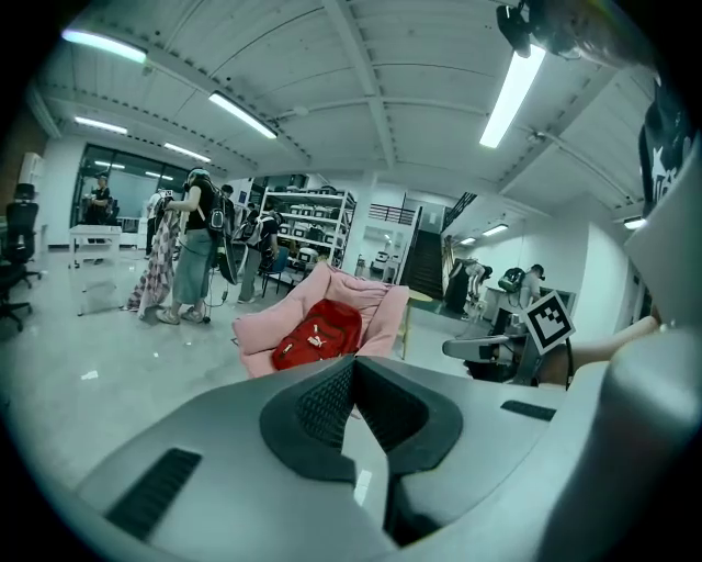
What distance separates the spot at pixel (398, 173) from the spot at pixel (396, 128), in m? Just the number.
0.96

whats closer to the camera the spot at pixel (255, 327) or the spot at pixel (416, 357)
spot at pixel (255, 327)

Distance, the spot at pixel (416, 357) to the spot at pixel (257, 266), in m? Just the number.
2.37

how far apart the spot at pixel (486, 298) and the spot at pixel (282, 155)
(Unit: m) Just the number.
6.02

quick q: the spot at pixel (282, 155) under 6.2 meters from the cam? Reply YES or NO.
YES

